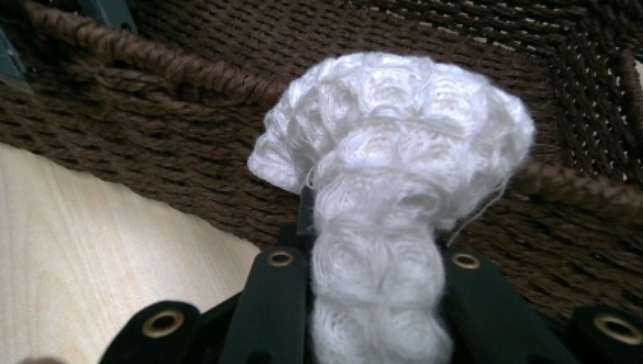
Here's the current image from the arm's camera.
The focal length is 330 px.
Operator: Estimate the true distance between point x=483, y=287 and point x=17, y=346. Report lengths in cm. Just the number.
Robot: 20.5
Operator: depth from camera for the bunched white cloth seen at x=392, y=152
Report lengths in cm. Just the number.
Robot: 6.5
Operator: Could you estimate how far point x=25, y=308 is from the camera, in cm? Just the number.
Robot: 16.4
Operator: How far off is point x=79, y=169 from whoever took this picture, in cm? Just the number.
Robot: 19.7
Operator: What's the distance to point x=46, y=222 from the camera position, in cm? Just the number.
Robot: 18.6
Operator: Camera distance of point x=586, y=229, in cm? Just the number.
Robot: 9.3
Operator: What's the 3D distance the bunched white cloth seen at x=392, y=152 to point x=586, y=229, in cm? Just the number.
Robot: 7.0
